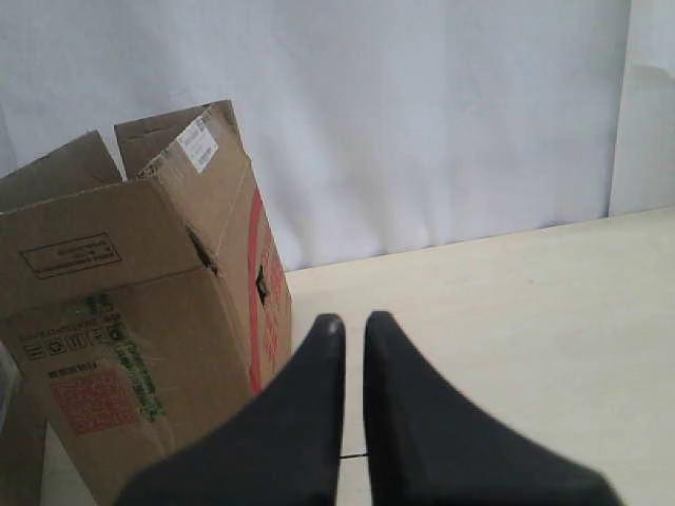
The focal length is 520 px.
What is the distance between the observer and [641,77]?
23.72 inches

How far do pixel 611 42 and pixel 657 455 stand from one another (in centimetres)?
45.4

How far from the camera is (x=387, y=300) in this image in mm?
587

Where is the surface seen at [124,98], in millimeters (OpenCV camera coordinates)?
(-256, -162, 636)

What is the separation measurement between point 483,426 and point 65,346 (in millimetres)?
326

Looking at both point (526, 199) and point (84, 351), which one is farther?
point (526, 199)

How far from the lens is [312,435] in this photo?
0.217 feet

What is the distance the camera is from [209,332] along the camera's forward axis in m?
0.329

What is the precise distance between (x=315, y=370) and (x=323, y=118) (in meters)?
0.573

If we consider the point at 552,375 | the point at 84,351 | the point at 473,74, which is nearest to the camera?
the point at 84,351

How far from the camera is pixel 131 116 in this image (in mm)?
642

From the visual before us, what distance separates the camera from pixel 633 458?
0.340 meters

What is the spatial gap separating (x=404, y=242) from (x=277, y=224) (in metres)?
0.171

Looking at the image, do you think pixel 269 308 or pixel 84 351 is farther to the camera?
pixel 269 308

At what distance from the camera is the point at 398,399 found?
7.8cm

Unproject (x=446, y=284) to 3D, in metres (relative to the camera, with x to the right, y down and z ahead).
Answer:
(0.126, 0.059, 0.594)

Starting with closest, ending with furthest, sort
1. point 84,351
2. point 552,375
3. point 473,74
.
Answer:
point 84,351 → point 552,375 → point 473,74

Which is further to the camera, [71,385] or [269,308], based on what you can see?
[269,308]

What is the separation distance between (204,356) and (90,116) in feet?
1.439

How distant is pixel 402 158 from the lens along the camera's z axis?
654 millimetres

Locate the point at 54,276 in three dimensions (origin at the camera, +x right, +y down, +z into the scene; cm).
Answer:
(-16.6, 2.6, 31.0)

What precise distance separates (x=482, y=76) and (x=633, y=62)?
16.8 cm

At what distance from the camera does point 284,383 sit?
0.271ft
